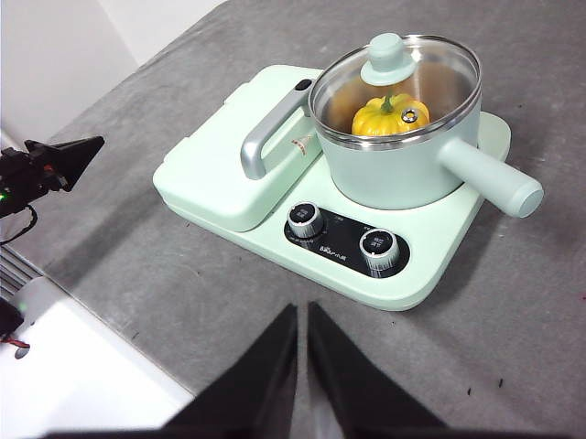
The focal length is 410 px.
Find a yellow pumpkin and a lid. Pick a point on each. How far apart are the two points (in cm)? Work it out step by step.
Yellow pumpkin: at (379, 118), depth ≈ 41.7 cm
Lid: at (424, 77), depth ≈ 40.8 cm
Difference in the image plane ≈ 5.7 cm
Depth difference = 41.7 − 40.8 = 0.9 cm
Distance = √(difference in the image plane² + depth difference²) = √(5.7² + 0.9²) = 5.8 cm
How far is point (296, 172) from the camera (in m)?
0.461
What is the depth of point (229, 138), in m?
0.506
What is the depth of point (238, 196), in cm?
43.5
